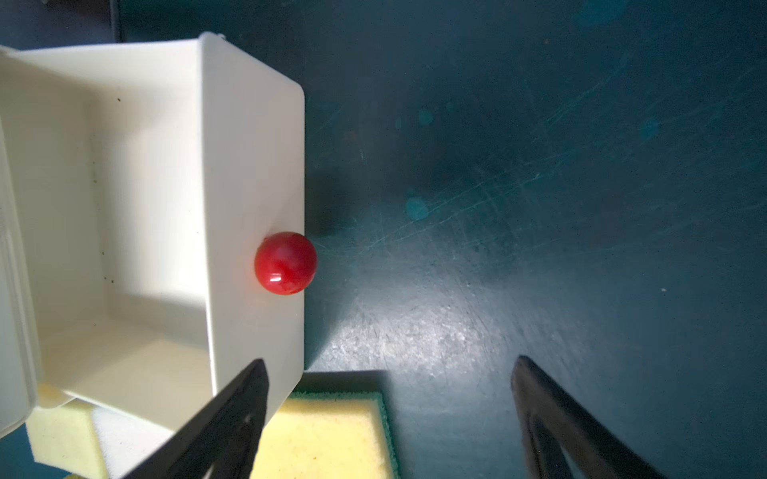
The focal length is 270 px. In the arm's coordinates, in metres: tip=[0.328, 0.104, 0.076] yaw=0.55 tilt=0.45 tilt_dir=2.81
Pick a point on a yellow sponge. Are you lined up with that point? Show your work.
Yellow sponge: pixel (326, 436)
Going straight down, the gripper lands at: (419, 305)
Gap right in the image ≈ -0.054 m
Gap up in the image ≈ -0.080 m
Image right, in the arm's axes = (cos(yaw), sin(yaw)) = (cos(0.55), sin(0.55)) = (0.853, 0.523)
Image up, in the arm's axes = (-sin(yaw), cos(yaw)) = (-0.523, 0.853)
Move = gap right · image right + gap up · image up = -0.054 · (0.853, 0.523) + (-0.080) · (-0.523, 0.853) = (-0.004, -0.096) m
Target = tip + move = (0.328, 0.104) + (-0.004, -0.096) = (0.324, 0.008) m
Length of the move = √((-0.004)² + (-0.096)²) = 0.096 m
Lined up (within 0.02 m)? 0.096 ≥ 0.02, so no
